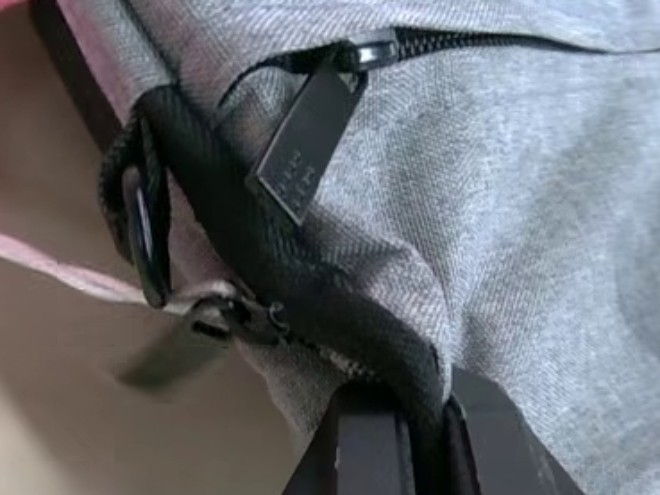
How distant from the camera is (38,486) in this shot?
0.118 m

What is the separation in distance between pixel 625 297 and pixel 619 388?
0.073 feet

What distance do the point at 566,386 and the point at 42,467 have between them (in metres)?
0.092

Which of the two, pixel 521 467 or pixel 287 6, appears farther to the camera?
pixel 287 6

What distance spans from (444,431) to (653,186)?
0.118 metres

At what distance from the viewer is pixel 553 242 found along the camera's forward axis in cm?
13.0

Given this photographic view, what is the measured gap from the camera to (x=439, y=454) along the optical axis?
0.073 metres

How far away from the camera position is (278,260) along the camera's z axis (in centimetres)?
8.7

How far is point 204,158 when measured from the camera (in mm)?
96

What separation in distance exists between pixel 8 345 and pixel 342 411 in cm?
7.8

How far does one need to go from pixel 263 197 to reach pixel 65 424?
0.211ft

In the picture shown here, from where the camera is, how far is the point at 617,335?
5.21 inches

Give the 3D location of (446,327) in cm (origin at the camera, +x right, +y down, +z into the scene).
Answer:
(1.3, 0.9, 8.1)

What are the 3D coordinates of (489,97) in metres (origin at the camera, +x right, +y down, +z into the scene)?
(0.031, -0.029, 0.138)

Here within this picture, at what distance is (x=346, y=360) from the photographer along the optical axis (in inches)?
3.17

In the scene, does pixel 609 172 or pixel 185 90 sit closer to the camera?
pixel 185 90

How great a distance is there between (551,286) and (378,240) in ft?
0.154

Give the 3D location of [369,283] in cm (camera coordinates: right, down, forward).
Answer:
(0.5, 0.4, 8.4)

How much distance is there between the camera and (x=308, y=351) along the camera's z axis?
0.290ft

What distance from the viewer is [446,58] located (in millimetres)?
135

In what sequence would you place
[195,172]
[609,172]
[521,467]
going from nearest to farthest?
[521,467] < [195,172] < [609,172]

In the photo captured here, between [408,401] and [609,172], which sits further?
[609,172]

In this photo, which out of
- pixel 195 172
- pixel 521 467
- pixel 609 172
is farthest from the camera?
pixel 609 172
